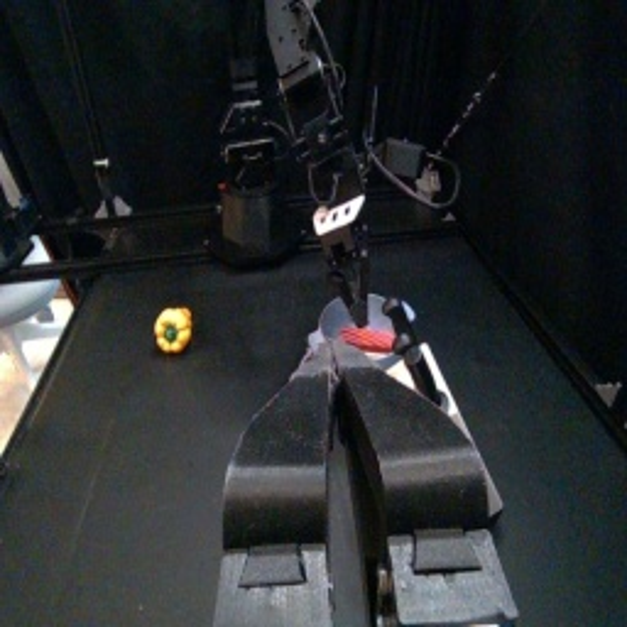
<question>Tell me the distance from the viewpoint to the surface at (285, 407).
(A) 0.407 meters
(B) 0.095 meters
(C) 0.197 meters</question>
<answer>(B) 0.095 meters</answer>
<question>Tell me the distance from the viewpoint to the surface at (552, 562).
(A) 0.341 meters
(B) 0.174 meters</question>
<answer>(A) 0.341 meters</answer>
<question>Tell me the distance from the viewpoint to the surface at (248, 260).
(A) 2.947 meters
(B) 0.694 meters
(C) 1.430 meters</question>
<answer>(B) 0.694 meters</answer>
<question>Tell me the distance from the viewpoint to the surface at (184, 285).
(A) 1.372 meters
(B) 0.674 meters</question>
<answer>(B) 0.674 meters</answer>
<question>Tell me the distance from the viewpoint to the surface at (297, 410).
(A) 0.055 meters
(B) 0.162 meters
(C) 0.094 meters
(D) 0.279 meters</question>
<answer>(C) 0.094 meters</answer>
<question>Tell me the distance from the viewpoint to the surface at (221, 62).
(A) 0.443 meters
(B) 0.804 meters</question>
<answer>(B) 0.804 meters</answer>
